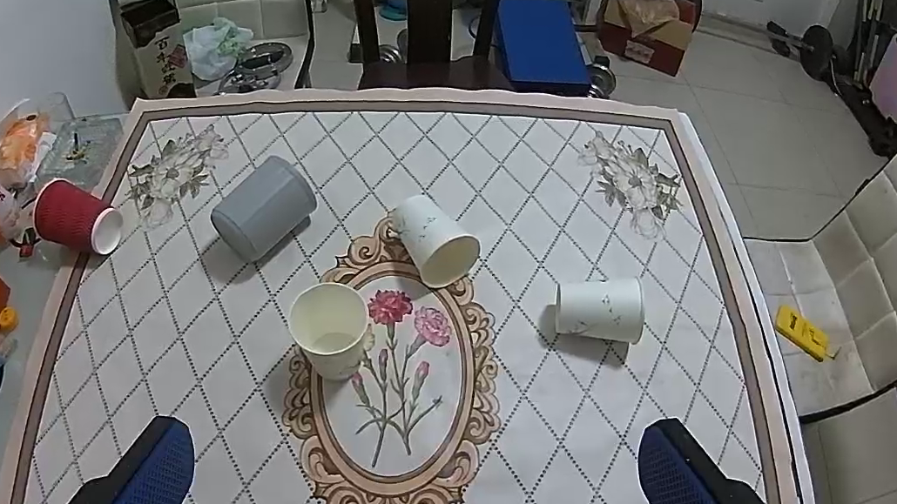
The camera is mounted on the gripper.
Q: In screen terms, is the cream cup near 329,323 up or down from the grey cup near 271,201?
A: down
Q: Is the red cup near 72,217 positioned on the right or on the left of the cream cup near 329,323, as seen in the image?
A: left
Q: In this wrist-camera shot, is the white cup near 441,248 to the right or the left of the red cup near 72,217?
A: right
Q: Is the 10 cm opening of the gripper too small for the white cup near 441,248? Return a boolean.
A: false
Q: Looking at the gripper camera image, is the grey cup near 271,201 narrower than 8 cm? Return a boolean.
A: false
